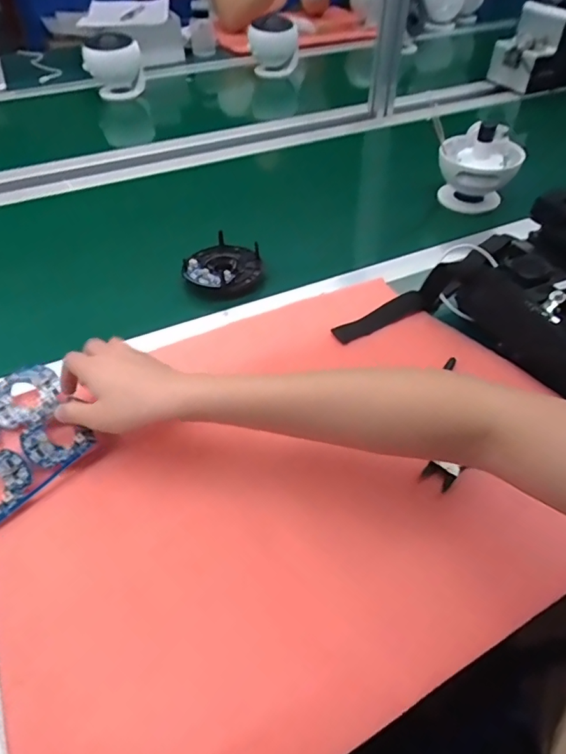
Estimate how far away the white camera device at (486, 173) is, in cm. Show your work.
Edge pixels: (481, 120), (481, 213)
Actual size ≈ 14.5 cm
Size in the image = 213 - 120 = 93 px
Focal length ≈ 480 px
Distance from the camera = focal length * actual size / size in the image = 480 * 14.5 / 93 = 74.8 cm
